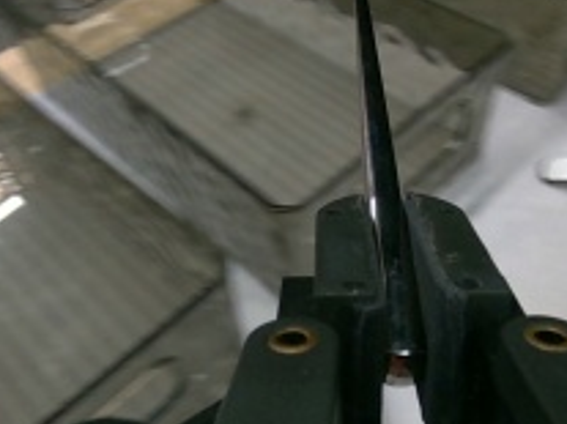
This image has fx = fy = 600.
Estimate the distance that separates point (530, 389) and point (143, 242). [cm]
24.1 cm

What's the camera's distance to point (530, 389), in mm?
60 mm

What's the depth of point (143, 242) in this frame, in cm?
28.3 cm

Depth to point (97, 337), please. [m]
0.281 m

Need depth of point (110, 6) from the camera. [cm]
41.8 cm

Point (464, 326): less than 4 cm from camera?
no

